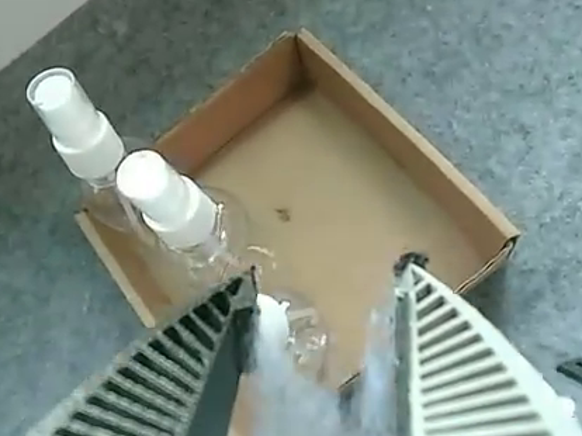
How far is the spot at pixel (212, 118) beyond the spot at pixel (208, 322) as seen from the camera in mm? No need to be exact. Digits only.

216

How far from the box at (384, 177) is the spot at pixel (540, 270) in mm? No need to be exact. Digits only.

87

How far back from the lens is the spot at pixel (540, 270) in mm? No need to be exact. Digits only.

304

What's the range from the camera to the box at (384, 177) in mm? No need to be exact. Digits only.

333

Estimate the distance from the camera to the spot at pixel (512, 217). Give it in mm. No need to be exact. Digits only.

315

What's the z-distance of the spot at pixel (555, 59) from the camera in mm? No need to be exact. Digits only.

335

Checking: how far is the spot at pixel (349, 225) from my camera right now in mm? No need to be exact. Digits only.

330

Give me the range from the camera to the spot at pixel (509, 177). Give it in mm. No need to be exact. Digits only.

321

